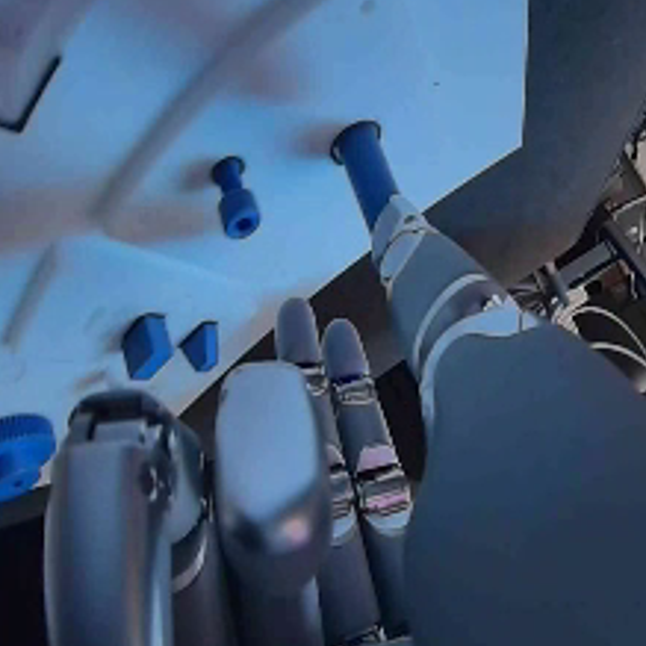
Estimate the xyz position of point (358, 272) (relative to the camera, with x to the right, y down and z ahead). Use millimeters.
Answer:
(25, -29, 286)

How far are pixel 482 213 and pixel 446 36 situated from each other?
0.183 m

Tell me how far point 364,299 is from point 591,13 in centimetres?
23.4

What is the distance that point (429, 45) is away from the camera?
0.135 m

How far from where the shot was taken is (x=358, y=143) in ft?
0.483

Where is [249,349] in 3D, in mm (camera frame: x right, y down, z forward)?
(-53, 14, 290)

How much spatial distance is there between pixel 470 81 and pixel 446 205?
106mm

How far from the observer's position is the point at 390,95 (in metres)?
0.151

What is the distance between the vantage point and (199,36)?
0.101m

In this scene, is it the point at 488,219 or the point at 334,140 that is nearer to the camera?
the point at 334,140

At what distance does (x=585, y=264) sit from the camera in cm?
114.2

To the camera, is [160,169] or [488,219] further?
[488,219]

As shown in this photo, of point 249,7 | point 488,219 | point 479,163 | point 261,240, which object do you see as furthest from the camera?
point 488,219

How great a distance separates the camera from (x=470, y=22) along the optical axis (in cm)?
13.2

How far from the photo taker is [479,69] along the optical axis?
0.156m

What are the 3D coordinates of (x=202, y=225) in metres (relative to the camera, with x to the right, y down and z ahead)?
(-0.049, -0.031, 0.160)

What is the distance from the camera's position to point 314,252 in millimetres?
228

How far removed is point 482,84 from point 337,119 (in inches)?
2.91

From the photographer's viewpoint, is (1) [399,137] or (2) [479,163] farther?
(2) [479,163]

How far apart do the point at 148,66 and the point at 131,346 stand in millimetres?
111

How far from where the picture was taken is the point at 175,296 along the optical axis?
0.187 m

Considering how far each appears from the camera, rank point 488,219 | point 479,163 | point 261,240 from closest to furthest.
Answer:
point 261,240
point 479,163
point 488,219

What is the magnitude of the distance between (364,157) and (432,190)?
10.0 cm
